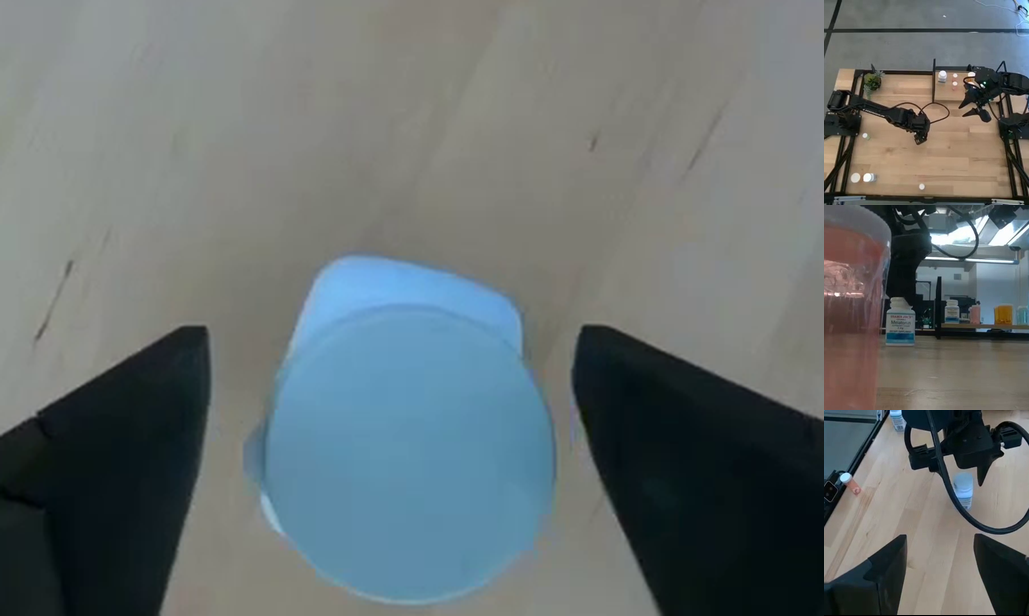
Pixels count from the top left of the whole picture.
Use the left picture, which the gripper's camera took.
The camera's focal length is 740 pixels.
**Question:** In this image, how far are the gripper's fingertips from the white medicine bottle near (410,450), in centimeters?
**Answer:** It measures 1.7 cm.

